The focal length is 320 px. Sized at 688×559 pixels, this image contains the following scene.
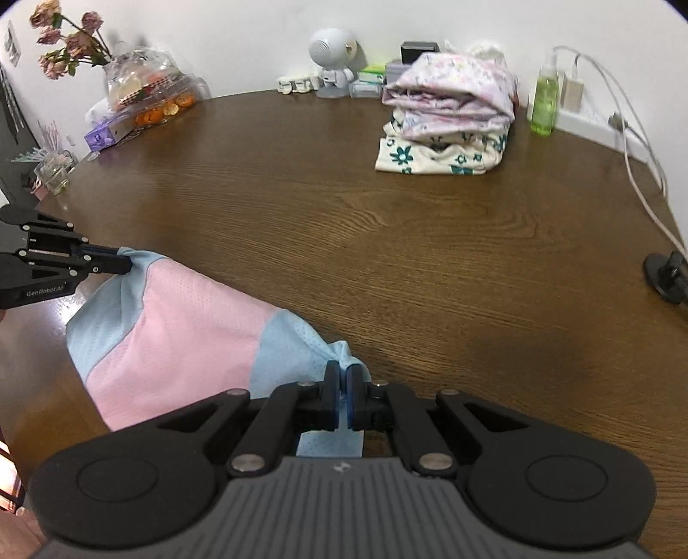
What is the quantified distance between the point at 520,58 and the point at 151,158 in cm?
62.4

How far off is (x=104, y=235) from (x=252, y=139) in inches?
9.86

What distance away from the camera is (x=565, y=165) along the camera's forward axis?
0.28 m

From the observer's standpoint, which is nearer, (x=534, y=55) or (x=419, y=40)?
(x=534, y=55)

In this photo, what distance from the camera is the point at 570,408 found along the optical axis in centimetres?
14.4

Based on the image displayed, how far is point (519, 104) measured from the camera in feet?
1.24

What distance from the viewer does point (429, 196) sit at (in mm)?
270

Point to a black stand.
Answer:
(666,275)

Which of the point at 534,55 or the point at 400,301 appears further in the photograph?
the point at 534,55

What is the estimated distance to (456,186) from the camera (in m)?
0.27

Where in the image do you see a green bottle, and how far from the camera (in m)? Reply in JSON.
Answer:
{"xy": [544, 102], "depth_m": 0.295}

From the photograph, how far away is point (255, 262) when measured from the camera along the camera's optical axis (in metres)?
0.25

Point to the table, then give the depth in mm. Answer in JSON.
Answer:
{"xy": [387, 240], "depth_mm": 244}

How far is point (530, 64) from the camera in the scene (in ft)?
1.01

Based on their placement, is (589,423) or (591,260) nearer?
(589,423)

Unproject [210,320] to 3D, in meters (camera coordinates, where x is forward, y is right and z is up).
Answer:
(0.214, -0.096, -0.022)

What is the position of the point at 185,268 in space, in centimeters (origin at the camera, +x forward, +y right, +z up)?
(24.9, -13.5, 1.9)

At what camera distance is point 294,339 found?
0.579ft

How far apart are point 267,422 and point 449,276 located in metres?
0.18

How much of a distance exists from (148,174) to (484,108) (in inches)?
19.21
